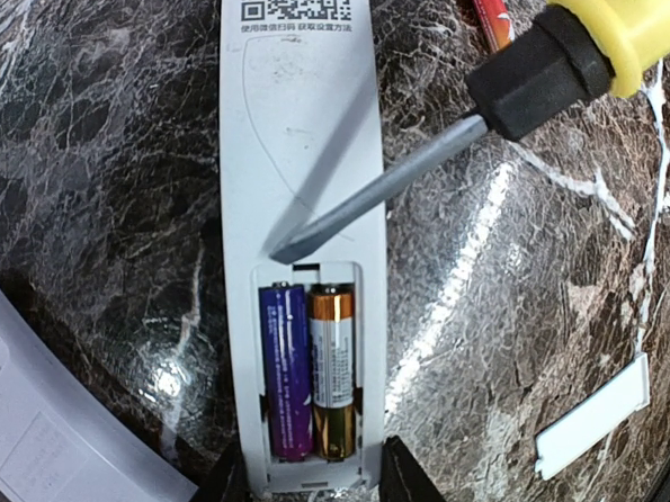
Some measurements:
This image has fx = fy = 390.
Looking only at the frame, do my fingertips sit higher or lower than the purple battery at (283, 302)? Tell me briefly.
In the frame, the fingertips appear lower than the purple battery at (283, 302).

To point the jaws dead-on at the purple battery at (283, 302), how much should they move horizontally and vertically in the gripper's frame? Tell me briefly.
You'd move 0.8cm to the left and 4.4cm up.

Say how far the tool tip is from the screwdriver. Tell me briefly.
Around 10.6cm to the screwdriver.

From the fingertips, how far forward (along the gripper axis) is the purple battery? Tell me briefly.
About 0.9cm, forward only.

